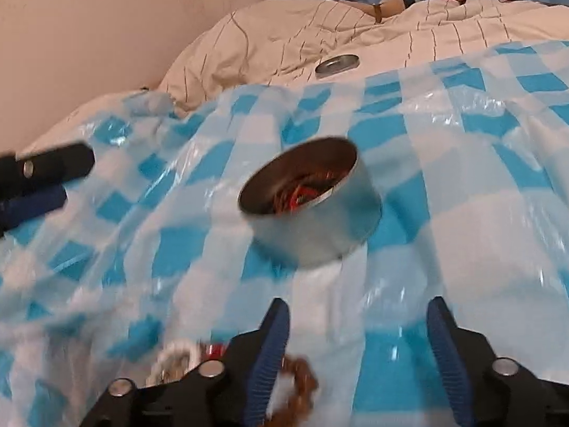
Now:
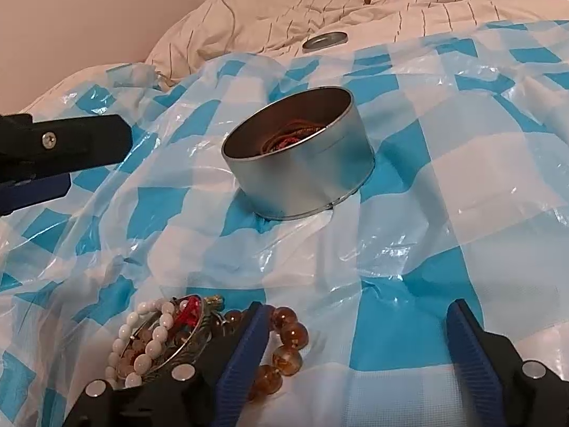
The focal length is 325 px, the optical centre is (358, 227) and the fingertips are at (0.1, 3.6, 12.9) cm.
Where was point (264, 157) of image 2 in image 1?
[278, 215]
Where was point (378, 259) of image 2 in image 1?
[381, 312]
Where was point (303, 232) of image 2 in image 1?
[315, 283]
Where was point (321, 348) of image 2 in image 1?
[329, 392]
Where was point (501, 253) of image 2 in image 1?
[488, 315]
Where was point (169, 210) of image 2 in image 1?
[191, 252]
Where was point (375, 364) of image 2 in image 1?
[375, 406]
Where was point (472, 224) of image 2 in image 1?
[465, 285]
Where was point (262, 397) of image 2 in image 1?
out of view
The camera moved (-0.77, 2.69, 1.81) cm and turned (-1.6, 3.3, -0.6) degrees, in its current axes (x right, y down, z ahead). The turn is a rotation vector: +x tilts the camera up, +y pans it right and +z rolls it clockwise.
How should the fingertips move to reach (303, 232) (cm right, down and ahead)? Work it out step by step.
Match in image 1: (315, 283)
Lens distortion: small
Corrected for the turn = (315, 283) rotated by (1.6, -3.3, 0.6) degrees = (295, 274)
Shift in y = 274 - 232 = 42 px
Pixels from centre = 274 - 227 = 47 px
Depth = (focal length · move down - pixels from centre · move ahead) / shift = (325 · 2.69 - 47 · 1.81) / 42 = (874.25 - 85.07) / 42 = 789.18 / 42 = 18.8 cm
Right of the camera = (x - centre x) · depth / focal length = (303 - 358) · 18.8 / 325 = -3.2 cm
Down from the camera = (y - centre y) · depth / focal length = (232 - 227) · 18.8 / 325 = 0.3 cm
Offset = (right, down, depth) - fingertips = (-3.2, 0.3, 18.8) - (0.1, 3.6, 12.9) = (-3.3, -3.3, 5.9) cm
Between the fingers? no
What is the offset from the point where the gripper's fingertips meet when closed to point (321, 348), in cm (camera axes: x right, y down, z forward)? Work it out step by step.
Match in image 1: (329, 392)
Lens distortion: too large to triangulate
Estimated depth ≈ 12.7 cm
Right of the camera ≈ -1.5 cm
Down from the camera ≈ 5.0 cm
Offset = (right, down, depth) - fingertips = (-1.5, 5.0, 12.7) - (0.1, 3.6, 12.9) = (-1.6, 1.4, -0.2) cm
Between the fingers? maybe
